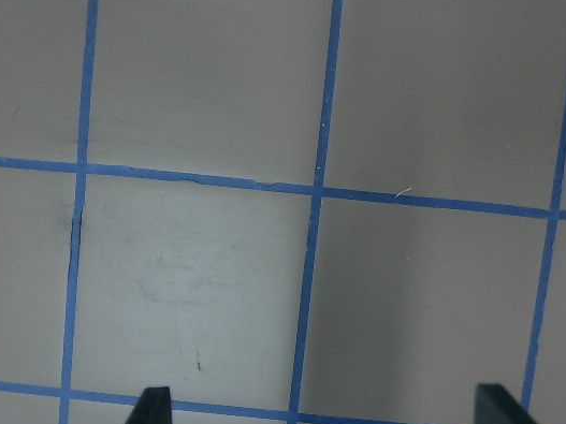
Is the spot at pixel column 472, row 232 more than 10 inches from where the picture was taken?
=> yes
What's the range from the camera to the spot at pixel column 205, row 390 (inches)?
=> 20.4 inches
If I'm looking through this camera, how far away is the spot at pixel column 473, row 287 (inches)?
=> 20.0 inches
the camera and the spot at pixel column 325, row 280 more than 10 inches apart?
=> yes
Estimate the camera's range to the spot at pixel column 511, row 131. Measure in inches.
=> 19.6 inches
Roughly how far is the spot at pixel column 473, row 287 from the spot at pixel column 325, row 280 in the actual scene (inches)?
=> 5.9 inches
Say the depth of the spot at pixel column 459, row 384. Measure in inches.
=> 20.3 inches
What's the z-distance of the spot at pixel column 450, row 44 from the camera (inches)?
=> 19.4 inches
